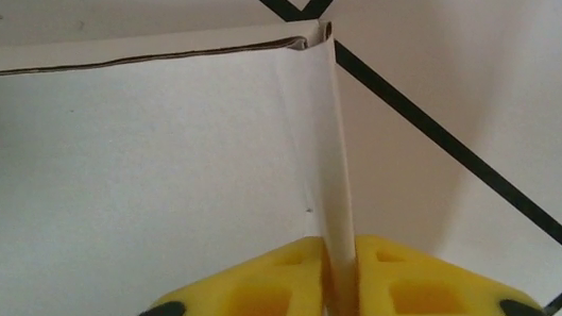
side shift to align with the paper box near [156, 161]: 4.5cm to the left
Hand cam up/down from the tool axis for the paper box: up
